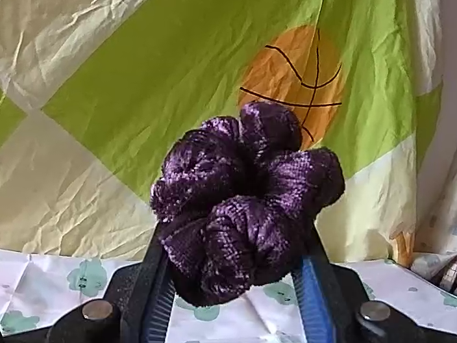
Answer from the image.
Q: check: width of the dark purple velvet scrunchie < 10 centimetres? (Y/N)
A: Y
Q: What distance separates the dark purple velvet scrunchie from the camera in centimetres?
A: 10.4 centimetres.
